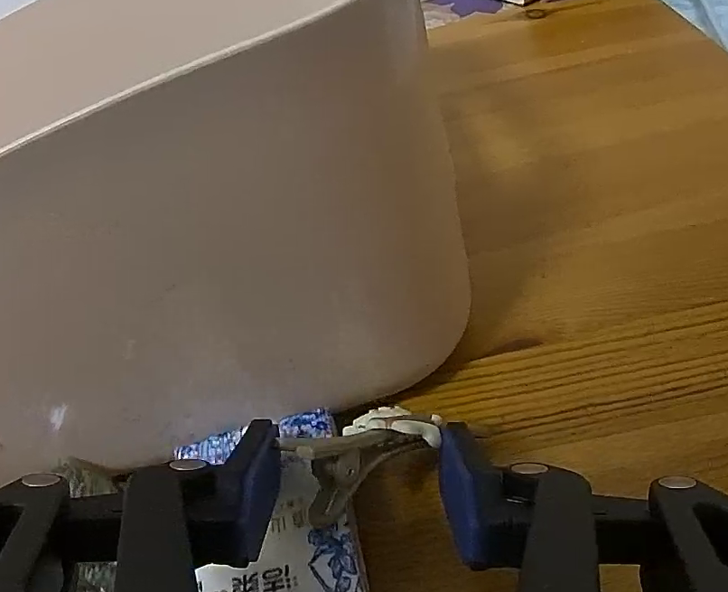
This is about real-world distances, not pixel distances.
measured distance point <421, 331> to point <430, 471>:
3.8 centimeters
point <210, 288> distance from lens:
14.6 centimeters
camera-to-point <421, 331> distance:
17.8 centimeters
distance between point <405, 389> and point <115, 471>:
8.9 centimeters
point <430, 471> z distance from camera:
17.8 centimeters
